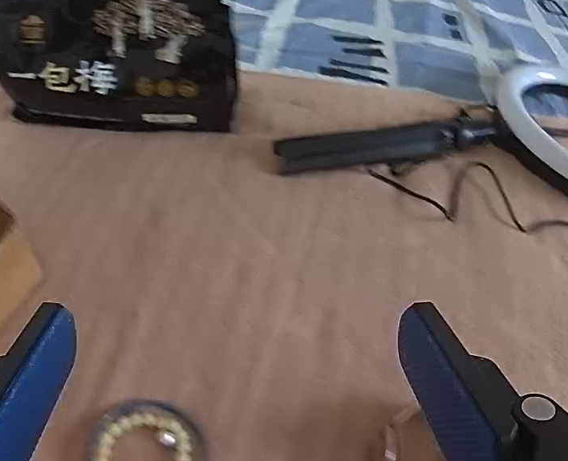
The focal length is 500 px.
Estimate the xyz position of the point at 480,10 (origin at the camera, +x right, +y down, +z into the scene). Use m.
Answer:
(0.330, -0.346, 0.701)

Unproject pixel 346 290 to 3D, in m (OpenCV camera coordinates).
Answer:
(0.044, 0.042, 0.342)

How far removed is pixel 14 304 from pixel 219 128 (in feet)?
0.782

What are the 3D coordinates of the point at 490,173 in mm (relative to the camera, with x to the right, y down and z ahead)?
(186, -47, 413)

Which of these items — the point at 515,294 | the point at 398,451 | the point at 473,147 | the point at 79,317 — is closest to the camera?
the point at 398,451

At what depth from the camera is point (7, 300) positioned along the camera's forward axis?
296 millimetres

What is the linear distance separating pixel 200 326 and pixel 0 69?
0.314m

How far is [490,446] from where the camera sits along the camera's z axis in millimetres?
72

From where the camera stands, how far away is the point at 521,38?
2.139ft

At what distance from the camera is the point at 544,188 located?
16.31 inches

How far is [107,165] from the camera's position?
16.18 inches

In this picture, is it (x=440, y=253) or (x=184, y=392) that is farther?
(x=440, y=253)

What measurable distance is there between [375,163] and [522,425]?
14.46 inches

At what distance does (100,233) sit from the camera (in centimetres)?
36.2

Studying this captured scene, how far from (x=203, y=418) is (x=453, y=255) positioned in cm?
21.7

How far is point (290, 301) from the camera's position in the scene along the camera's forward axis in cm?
33.4

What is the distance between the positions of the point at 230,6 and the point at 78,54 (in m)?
0.148

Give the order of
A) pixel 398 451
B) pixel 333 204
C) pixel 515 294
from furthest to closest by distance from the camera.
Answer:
pixel 333 204 → pixel 515 294 → pixel 398 451

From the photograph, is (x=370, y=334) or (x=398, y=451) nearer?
(x=398, y=451)

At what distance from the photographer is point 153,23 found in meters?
0.378

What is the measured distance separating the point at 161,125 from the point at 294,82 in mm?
150

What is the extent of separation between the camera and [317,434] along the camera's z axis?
0.273 m
